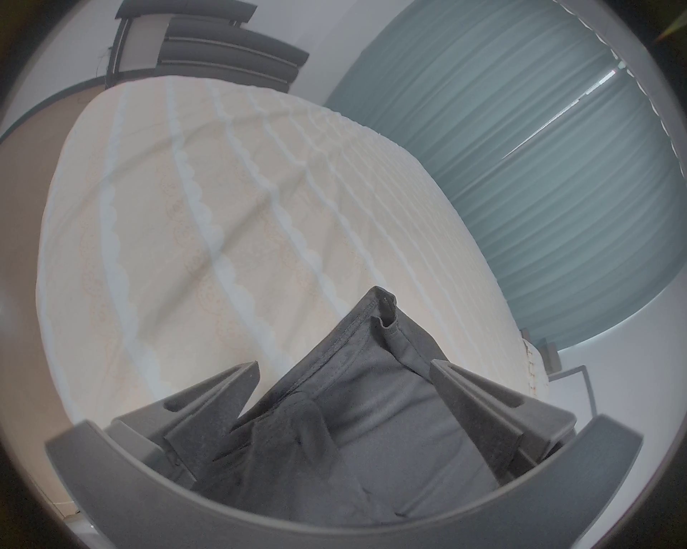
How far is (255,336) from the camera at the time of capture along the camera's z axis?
121 millimetres

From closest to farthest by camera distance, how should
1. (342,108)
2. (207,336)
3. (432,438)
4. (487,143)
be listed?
(207,336)
(432,438)
(487,143)
(342,108)

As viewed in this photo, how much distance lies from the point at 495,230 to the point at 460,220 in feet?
1.547

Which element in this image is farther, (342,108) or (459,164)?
(342,108)

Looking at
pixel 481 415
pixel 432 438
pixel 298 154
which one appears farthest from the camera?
pixel 298 154

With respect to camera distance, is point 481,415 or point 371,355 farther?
point 371,355

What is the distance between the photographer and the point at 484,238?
3.910ft

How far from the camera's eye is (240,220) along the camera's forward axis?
14.7 centimetres

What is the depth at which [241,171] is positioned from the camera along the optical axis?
6.77 inches

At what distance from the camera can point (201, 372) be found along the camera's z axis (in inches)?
3.55

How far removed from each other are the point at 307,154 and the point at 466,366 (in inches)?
18.13

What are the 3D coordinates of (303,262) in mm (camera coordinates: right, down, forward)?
(-37, -12, 173)

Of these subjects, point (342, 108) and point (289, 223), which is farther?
point (342, 108)

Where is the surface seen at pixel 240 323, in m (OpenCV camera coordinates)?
(-0.071, 0.034, 0.119)

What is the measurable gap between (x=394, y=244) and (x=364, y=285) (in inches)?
4.72

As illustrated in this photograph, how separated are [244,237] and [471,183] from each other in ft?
5.097

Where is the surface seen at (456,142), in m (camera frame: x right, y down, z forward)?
(0.839, -0.982, 1.063)

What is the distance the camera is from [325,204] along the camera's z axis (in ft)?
0.754

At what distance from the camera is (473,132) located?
95.2cm

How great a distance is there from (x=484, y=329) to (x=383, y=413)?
456 millimetres

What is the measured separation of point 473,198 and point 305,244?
58.69 inches

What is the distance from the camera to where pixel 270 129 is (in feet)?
0.787

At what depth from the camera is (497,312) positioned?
2.037 ft
